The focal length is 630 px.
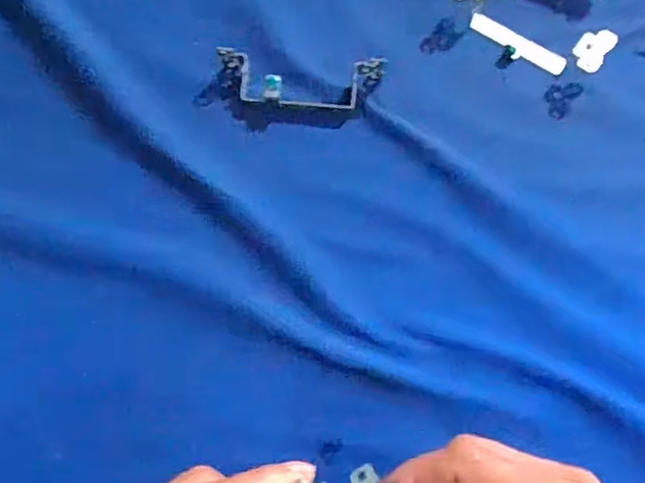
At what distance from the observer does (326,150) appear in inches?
15.16

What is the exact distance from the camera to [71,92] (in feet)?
1.32

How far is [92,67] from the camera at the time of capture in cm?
40.2

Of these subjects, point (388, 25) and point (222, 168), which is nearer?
point (222, 168)

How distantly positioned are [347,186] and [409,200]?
38 mm

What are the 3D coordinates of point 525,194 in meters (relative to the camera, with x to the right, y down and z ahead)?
(0.118, -0.028, 0.365)

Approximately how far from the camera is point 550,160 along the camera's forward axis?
1.229 feet

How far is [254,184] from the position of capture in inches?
14.43

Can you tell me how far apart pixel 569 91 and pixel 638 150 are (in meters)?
0.06

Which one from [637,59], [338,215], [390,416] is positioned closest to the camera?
[390,416]

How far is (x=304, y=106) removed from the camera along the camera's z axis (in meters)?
0.40

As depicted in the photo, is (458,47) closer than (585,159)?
No

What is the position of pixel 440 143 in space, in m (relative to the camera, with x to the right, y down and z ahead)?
(0.073, -0.061, 0.388)

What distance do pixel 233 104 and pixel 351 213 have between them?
4.28 inches

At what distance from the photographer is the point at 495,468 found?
250mm

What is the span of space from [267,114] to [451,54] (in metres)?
0.13

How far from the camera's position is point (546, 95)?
40.4 cm

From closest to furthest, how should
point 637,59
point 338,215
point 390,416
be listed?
point 390,416, point 338,215, point 637,59

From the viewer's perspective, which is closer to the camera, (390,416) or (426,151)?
(390,416)

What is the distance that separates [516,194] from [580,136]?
0.06 meters

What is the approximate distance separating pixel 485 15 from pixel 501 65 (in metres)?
0.04

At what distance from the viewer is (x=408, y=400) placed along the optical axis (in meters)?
0.33

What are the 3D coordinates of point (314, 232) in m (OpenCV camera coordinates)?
(-0.004, -0.005, 0.358)
